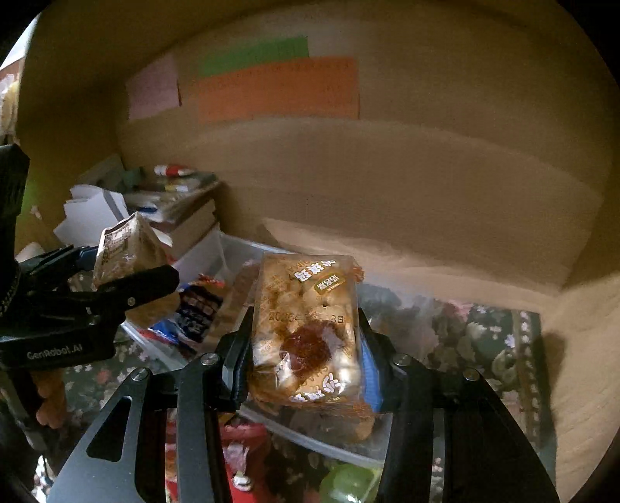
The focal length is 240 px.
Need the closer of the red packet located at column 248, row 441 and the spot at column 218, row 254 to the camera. I'd say the red packet located at column 248, row 441.
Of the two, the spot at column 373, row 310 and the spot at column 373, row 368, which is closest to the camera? The spot at column 373, row 368, I think.
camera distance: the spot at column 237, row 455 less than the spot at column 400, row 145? Yep.
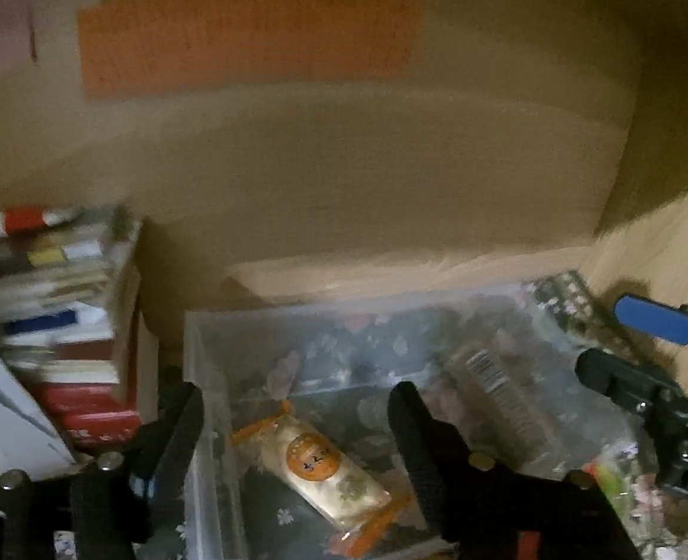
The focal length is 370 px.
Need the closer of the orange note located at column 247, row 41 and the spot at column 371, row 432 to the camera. I'd say the orange note located at column 247, row 41.
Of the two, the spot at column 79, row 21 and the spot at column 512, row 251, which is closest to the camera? The spot at column 79, row 21, I think.
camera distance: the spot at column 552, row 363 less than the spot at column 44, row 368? Nope.
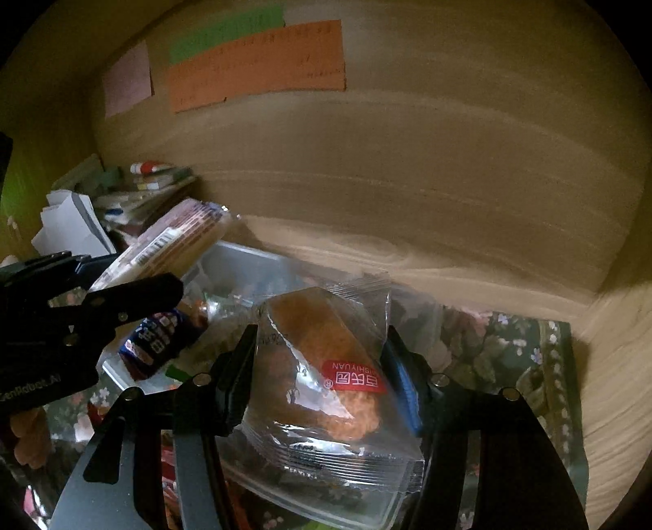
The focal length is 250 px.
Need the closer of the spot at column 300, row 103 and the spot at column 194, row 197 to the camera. I'd say the spot at column 300, row 103.
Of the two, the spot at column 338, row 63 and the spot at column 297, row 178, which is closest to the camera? The spot at column 338, row 63, I think.
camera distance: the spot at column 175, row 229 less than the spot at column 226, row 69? Yep.
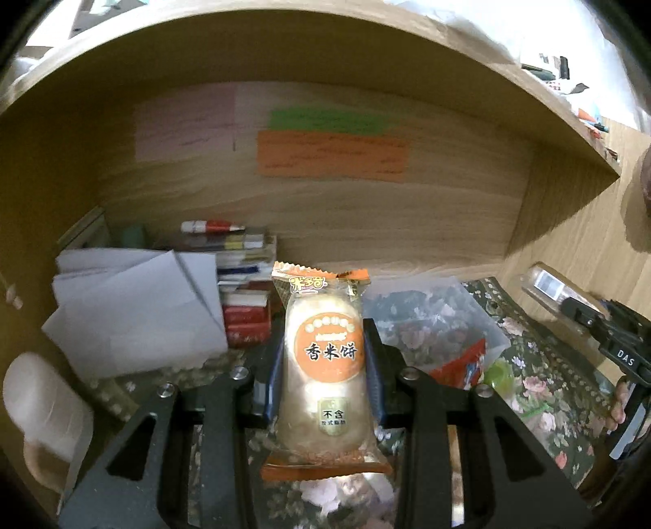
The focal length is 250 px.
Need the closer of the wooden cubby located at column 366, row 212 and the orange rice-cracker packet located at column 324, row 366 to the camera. I'd say the orange rice-cracker packet.
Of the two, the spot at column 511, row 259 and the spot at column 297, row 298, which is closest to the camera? The spot at column 297, row 298, I think.
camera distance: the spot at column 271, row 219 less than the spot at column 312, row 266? Yep.
